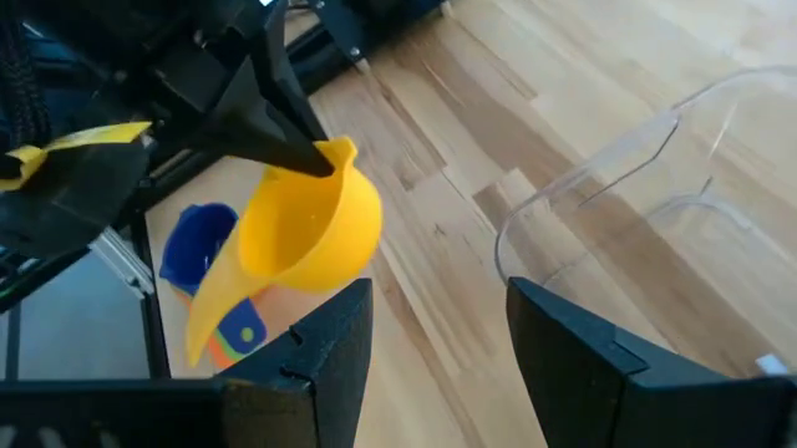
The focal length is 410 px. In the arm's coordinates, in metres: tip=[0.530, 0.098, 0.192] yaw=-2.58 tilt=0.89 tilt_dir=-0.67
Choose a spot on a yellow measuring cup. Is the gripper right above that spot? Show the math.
Yellow measuring cup: at (333, 237)
Going straight down, the gripper lands at: (530, 373)
Error right in the picture ~ -0.058 m
Error up in the picture ~ 0.040 m
Picture right, in the arm's axes = (cos(yaw), sin(yaw)) = (cos(-2.58), sin(-2.58)) = (-0.846, -0.533)
Picture up, in the arm's axes = (-sin(yaw), cos(yaw)) = (0.533, -0.846)
Move = error right * picture right + error up * picture up = -0.058 * (-0.846, -0.533) + 0.040 * (0.533, -0.846) = (0.070, -0.003) m
Target = tip + move = (0.530, 0.098) + (0.070, -0.003) = (0.600, 0.095) m
Length of the move = sqrt(0.070**2 + (-0.003)**2) = 0.070 m
Lined up (within 0.02 m)? 0.070 >= 0.02, so no
